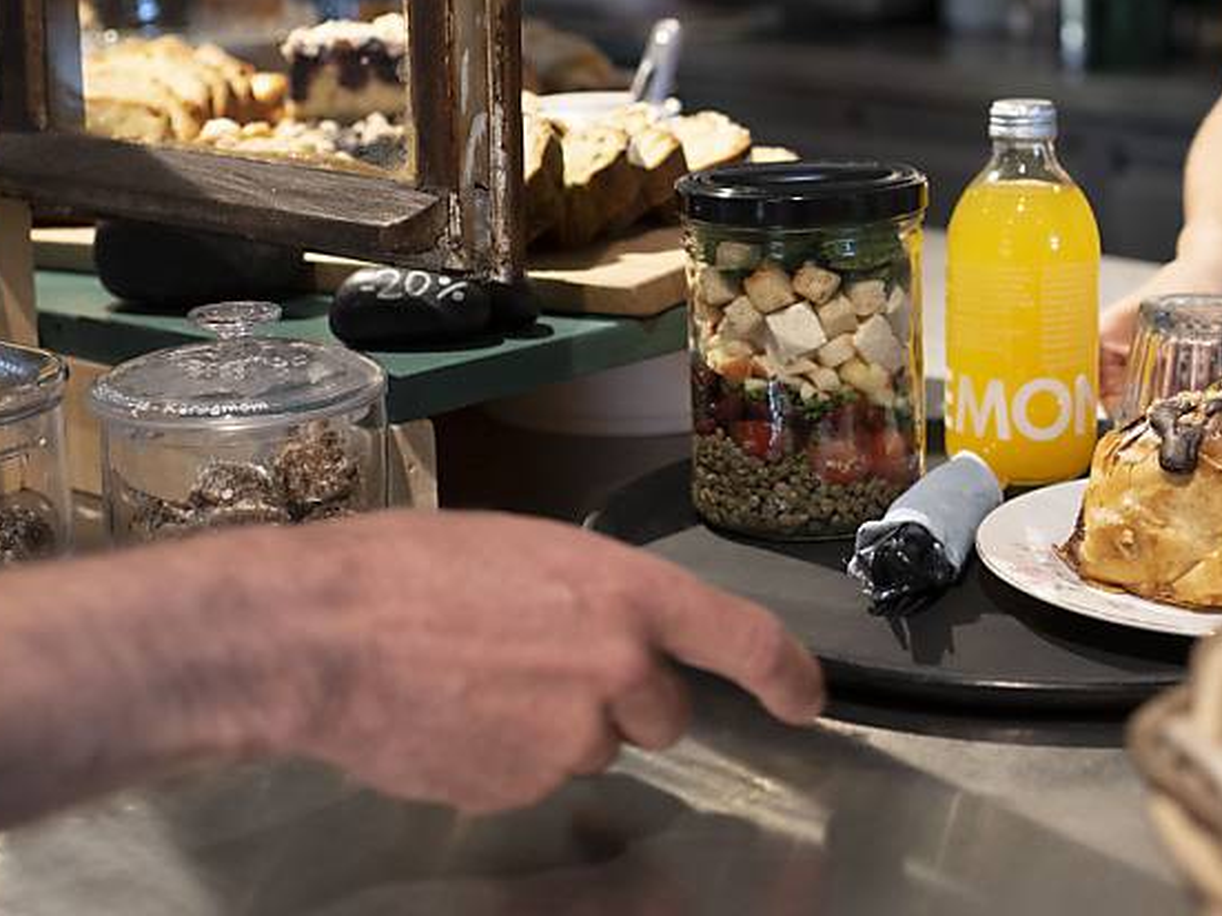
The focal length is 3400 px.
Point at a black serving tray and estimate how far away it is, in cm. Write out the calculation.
Pixel: (919, 646)
Opposite edges: (591, 520), (1176, 682)
Apparent size = √((1176 − 591)² + (682 − 520)²) = 607 px
Actual size ≈ 26.0 cm
Distance = focal length × actual size / apparent size = 3400 × 26.0 / 607 = 145.6 cm
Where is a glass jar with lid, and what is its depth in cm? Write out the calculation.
Pixel: (806, 344)
Opposite edges: (801, 535), (810, 163)
Apparent size = √((810 − 801)² + (535 − 163)²) = 372 px
Actual size ≈ 17.0 cm
Distance = focal length × actual size / apparent size = 3400 × 17.0 / 372 = 155.4 cm
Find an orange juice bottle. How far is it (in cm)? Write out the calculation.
Pixel: (1021, 304)
Opposite edges: (1021, 100), (1025, 482)
Apparent size = √((1025 − 1021)² + (482 − 100)²) = 382 px
Actual size ≈ 18.3 cm
Distance = focal length × actual size / apparent size = 3400 × 18.3 / 382 = 162.9 cm
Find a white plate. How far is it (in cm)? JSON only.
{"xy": [1061, 586], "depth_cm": 146.5}
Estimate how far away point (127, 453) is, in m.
1.50
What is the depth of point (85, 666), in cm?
117.2
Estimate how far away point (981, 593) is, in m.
1.50
